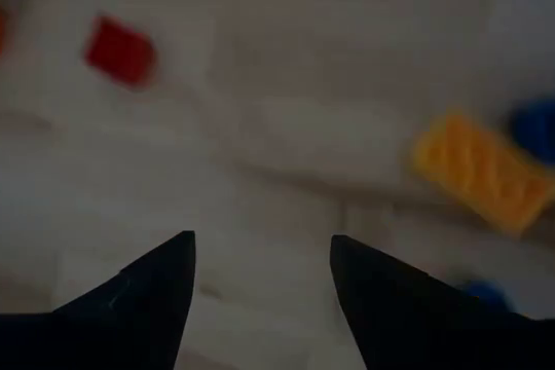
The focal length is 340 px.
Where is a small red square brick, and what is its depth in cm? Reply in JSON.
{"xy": [121, 56], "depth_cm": 20.1}
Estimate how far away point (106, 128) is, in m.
0.23
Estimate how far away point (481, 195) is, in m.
0.17
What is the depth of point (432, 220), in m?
0.20
